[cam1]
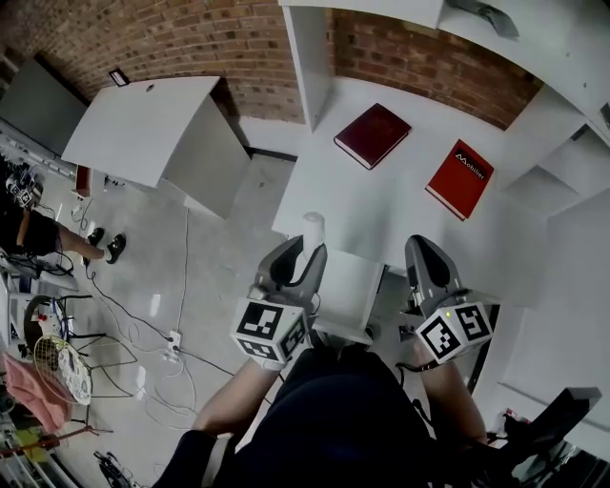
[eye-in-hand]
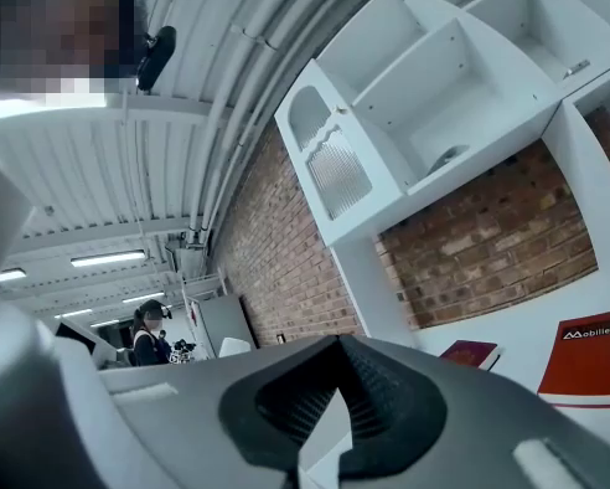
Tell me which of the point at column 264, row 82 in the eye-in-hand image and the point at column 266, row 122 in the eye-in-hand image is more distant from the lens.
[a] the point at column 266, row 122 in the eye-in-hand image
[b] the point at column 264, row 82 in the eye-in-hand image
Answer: a
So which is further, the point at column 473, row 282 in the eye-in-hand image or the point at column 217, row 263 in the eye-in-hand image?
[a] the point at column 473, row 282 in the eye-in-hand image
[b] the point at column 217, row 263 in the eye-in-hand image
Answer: b
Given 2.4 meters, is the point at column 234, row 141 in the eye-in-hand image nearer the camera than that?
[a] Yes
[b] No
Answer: a
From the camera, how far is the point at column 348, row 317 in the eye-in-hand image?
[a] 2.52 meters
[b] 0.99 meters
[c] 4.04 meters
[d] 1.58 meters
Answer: b
